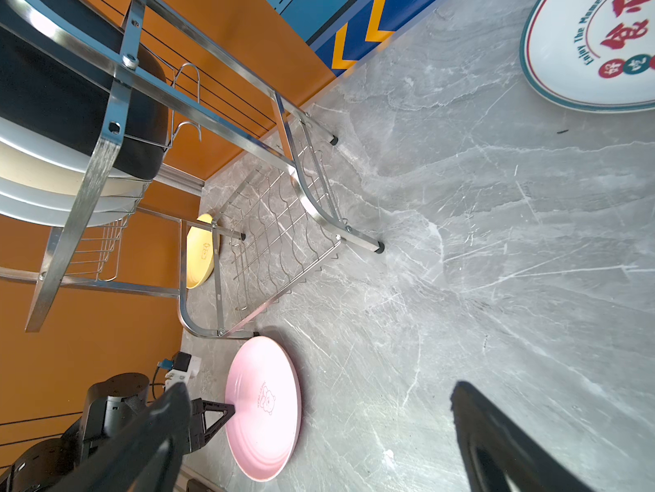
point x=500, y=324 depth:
12 inches
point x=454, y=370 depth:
12 inches
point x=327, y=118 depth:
22 inches
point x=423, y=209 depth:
15 inches
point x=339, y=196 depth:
19 inches
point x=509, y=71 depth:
13 inches
